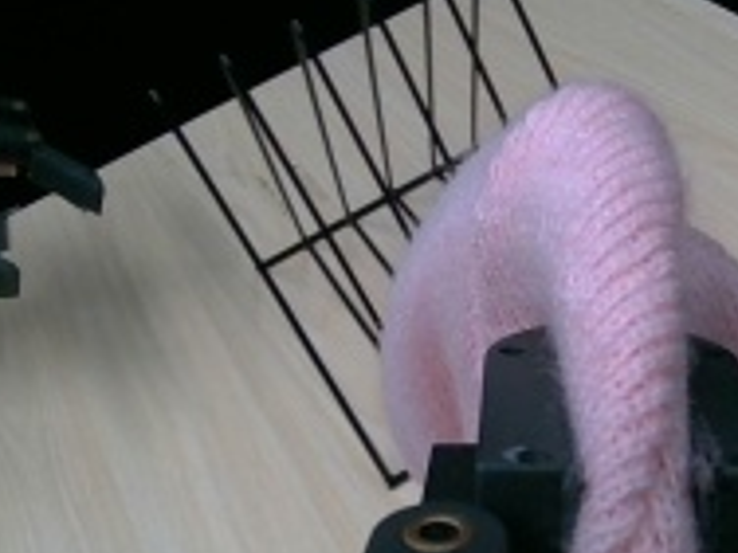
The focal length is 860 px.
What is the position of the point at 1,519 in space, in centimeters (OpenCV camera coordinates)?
(-18.7, 12.7, 47.2)

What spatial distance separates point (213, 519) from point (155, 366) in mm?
117

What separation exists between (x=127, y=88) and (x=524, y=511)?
1290 mm

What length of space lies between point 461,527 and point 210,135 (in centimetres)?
61.8

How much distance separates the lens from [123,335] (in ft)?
1.774

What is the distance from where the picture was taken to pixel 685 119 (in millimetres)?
525

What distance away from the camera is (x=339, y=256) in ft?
1.729

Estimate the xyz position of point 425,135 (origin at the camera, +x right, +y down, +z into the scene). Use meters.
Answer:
(0.041, -0.095, 0.587)

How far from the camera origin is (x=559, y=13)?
64.9 centimetres

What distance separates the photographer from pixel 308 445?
440 millimetres

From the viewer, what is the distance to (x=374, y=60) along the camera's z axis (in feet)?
2.204

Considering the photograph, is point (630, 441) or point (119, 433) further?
point (119, 433)

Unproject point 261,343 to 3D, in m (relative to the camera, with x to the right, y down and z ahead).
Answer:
(-0.058, 0.038, 0.500)

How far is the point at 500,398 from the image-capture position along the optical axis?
88mm

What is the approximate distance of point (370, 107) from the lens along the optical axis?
62.9 centimetres

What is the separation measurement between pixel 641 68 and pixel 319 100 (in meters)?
0.234

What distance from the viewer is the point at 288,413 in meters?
0.458

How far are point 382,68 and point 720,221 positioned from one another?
30.0 cm

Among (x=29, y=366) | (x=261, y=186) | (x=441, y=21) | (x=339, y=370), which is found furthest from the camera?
(x=441, y=21)

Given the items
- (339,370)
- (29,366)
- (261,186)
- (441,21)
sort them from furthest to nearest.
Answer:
(441,21) > (261,186) > (29,366) > (339,370)

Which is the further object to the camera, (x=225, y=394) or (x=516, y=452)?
(x=225, y=394)

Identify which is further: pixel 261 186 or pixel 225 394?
pixel 261 186
